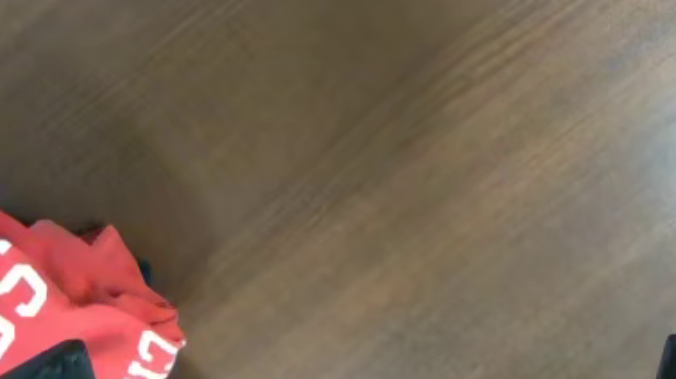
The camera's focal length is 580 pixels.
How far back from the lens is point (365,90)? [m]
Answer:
I'd estimate 0.446 m.
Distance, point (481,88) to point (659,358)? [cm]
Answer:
I get 24.1 cm.
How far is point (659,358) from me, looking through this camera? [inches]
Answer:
I'd estimate 16.5 in.
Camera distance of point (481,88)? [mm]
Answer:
Its depth is about 434 mm.
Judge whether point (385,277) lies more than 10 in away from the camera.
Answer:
yes
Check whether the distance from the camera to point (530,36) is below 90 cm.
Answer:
yes
